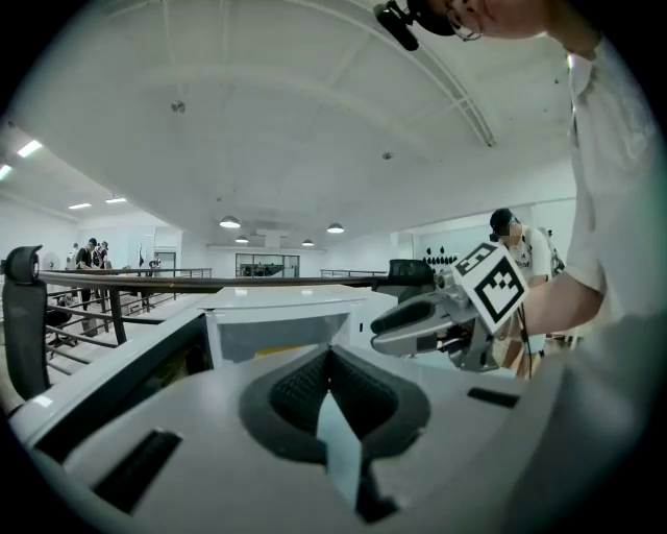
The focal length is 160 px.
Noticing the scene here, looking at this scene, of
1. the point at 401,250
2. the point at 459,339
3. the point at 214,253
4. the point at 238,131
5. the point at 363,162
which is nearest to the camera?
the point at 459,339

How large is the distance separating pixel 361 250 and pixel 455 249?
3172mm

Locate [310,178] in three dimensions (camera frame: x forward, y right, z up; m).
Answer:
(3.846, -0.641, 2.346)

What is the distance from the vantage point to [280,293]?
0.403m

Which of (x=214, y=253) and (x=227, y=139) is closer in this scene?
(x=227, y=139)

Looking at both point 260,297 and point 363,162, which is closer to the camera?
point 260,297

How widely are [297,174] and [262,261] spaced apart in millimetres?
4322

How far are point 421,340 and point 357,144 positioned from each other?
369.6 cm

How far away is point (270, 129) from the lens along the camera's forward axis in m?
2.199

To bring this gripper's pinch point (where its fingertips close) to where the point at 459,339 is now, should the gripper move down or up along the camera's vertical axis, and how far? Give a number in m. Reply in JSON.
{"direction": "down", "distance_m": 0.032}

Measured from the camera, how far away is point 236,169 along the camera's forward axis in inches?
117.22

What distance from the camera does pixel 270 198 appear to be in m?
4.517

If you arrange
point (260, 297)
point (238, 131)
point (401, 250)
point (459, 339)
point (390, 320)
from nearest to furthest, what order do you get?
point (459, 339)
point (390, 320)
point (260, 297)
point (238, 131)
point (401, 250)

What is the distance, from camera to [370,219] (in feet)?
16.219

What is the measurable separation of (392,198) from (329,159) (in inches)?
81.13

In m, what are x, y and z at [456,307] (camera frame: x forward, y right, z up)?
(0.152, 0.142, -0.047)

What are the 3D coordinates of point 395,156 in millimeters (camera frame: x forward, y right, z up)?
(3028, 1398, 2509)

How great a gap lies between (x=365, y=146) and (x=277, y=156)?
1.894 meters

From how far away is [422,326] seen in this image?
153 millimetres

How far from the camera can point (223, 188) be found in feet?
11.453

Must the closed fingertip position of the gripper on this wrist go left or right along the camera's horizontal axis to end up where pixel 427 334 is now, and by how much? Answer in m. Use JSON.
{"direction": "right", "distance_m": 0.091}

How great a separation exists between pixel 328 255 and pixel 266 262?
9.260 ft

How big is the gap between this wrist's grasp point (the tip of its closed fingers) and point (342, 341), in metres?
0.317

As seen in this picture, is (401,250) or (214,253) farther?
(214,253)

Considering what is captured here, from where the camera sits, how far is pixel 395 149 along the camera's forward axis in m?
2.799

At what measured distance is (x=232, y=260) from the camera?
6249mm

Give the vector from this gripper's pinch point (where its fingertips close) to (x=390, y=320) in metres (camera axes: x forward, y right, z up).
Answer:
(0.111, 0.076, -0.027)
